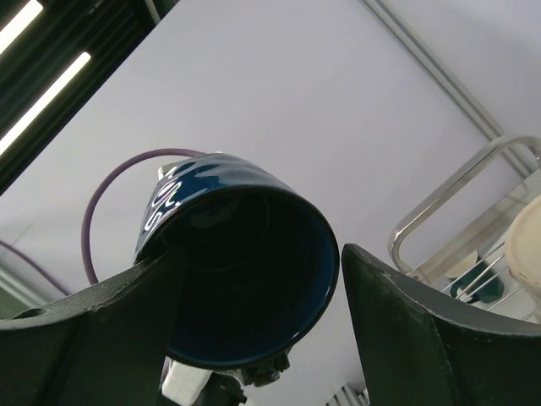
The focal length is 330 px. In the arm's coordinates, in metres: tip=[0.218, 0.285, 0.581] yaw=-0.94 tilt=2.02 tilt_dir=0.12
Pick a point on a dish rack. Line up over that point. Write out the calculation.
Dish rack: pixel (483, 237)
Spot straight below the gripper: (262, 250)
Error right in the picture: about 0.132 m
Error up in the picture: about 0.207 m
Picture right, in the arm's axes = (cos(yaw), sin(yaw)) = (cos(-0.94), sin(-0.94)) = (0.590, -0.808)
Picture up, in the arm's axes = (-sin(yaw), cos(yaw)) = (0.808, 0.590)
Move = error right * picture right + error up * picture up = 0.132 * (0.590, -0.808) + 0.207 * (0.808, 0.590) = (0.245, 0.015) m
Goal = tip + move = (0.218, 0.285) + (0.245, 0.015) = (0.463, 0.300) m
Length of the move = sqrt(0.245^2 + 0.015^2) = 0.245 m
Already lined up (within 0.02 m)? 0.245 >= 0.02, so no
